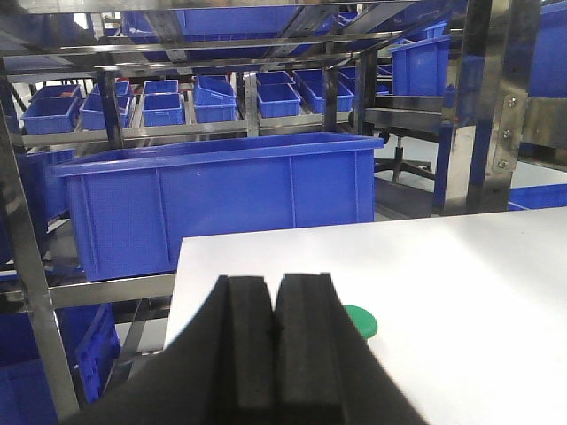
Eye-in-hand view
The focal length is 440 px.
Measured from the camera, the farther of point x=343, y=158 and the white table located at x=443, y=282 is point x=343, y=158.
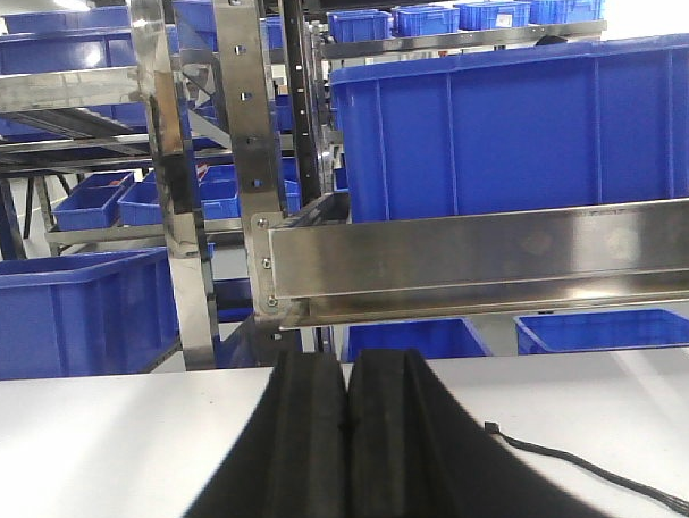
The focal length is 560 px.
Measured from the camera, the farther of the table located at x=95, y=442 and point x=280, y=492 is the table located at x=95, y=442.
